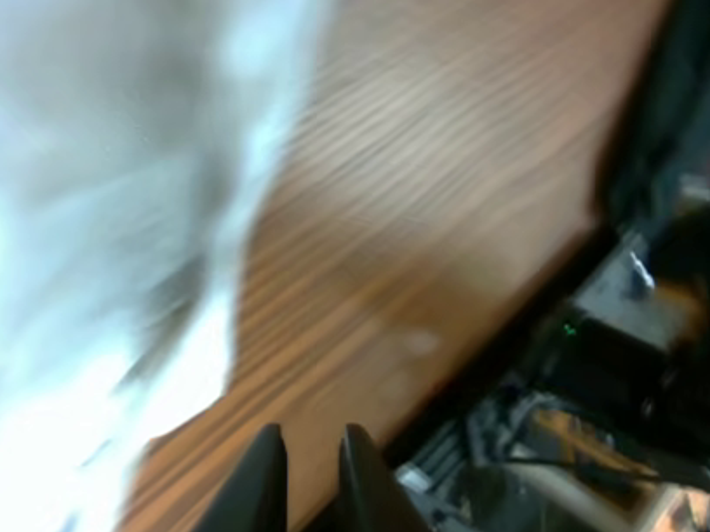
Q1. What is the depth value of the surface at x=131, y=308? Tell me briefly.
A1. Looking through the camera, the surface at x=131, y=308 is about 195mm away.

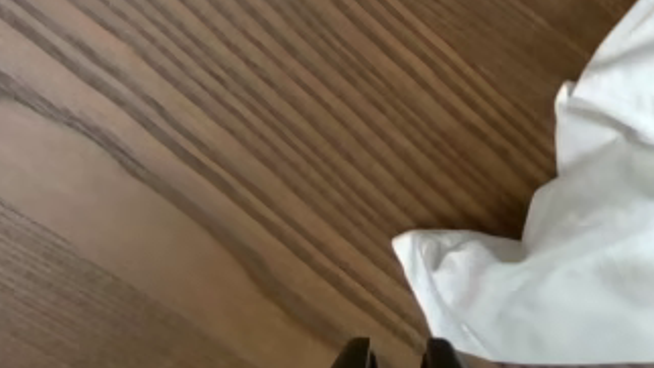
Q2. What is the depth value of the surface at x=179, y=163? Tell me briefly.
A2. Looking through the camera, the surface at x=179, y=163 is about 252mm away.

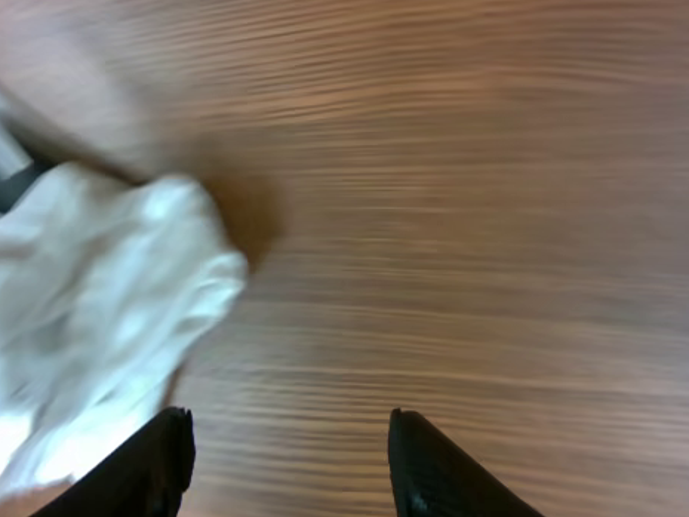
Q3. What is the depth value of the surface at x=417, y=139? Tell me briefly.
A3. Looking through the camera, the surface at x=417, y=139 is about 200mm away.

